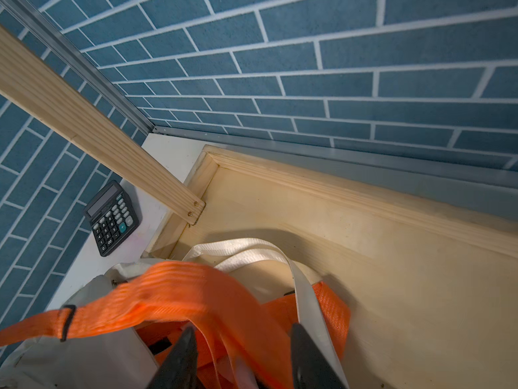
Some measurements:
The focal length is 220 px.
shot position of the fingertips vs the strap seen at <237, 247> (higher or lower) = lower
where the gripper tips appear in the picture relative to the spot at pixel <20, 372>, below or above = above
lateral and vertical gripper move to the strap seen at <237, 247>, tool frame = left by 2 mm, down by 127 mm
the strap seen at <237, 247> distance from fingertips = 263 mm
